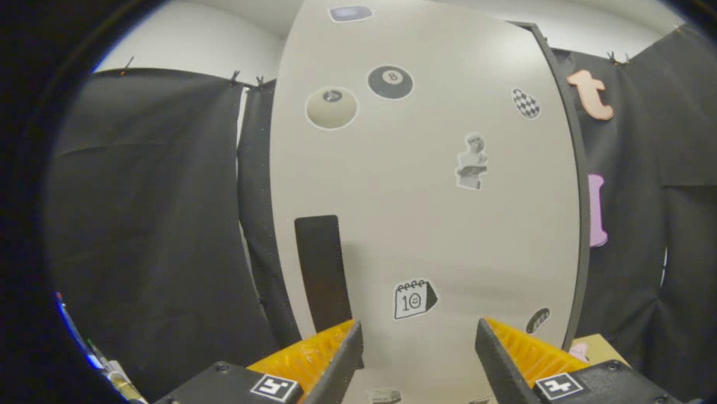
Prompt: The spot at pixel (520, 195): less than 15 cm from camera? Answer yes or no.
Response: No.

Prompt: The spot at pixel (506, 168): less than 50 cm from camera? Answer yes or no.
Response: Yes.

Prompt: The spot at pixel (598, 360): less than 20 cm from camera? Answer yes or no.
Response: No.

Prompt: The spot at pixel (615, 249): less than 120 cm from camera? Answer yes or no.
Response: Yes.

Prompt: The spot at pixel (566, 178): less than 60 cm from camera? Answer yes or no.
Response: Yes.

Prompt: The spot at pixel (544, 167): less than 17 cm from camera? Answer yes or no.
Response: No.

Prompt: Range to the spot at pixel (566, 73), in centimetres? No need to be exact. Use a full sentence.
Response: Judging by eye, the spot at pixel (566, 73) is 58 cm from the camera.

